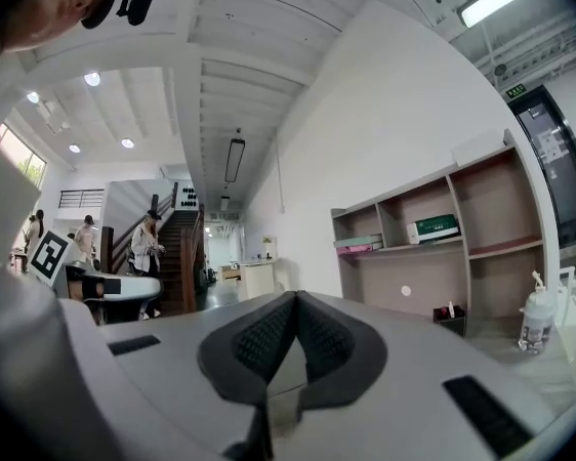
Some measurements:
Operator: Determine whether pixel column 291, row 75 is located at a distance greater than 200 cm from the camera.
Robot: no
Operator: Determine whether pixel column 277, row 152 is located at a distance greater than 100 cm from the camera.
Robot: yes
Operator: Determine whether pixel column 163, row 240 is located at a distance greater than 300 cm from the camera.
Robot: yes
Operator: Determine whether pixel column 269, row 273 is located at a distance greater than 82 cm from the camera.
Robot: yes
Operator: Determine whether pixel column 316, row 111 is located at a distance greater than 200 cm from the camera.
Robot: no
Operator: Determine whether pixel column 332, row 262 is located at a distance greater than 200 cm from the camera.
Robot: no
